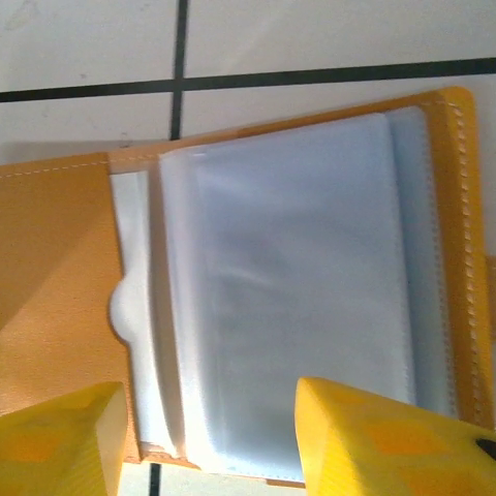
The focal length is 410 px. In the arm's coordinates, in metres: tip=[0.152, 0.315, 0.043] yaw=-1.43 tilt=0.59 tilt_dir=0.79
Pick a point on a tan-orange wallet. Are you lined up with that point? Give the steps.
Tan-orange wallet: pixel (27, 229)
Where the gripper would land: (241, 372)
Gap right in the picture ≈ -0.071 m
Gap up in the picture ≈ 0.043 m
Picture right, in the arm's axes = (cos(yaw), sin(yaw)) = (cos(-1.43), sin(-1.43)) = (0.140, -0.990)
Picture up, in the arm's axes = (-sin(yaw), cos(yaw)) = (0.990, 0.140)
Move = gap right * picture right + gap up * picture up = -0.071 * (0.140, -0.990) + 0.043 * (0.990, 0.140) = (0.033, 0.076) m
New position = tip + move = (0.152, 0.315) + (0.033, 0.076) = (0.185, 0.391) m
Distance to move = sqrt(0.033^2 + 0.076^2) = 0.083 m
Lined up (within 0.02 m)? 0.083 >= 0.02, so no
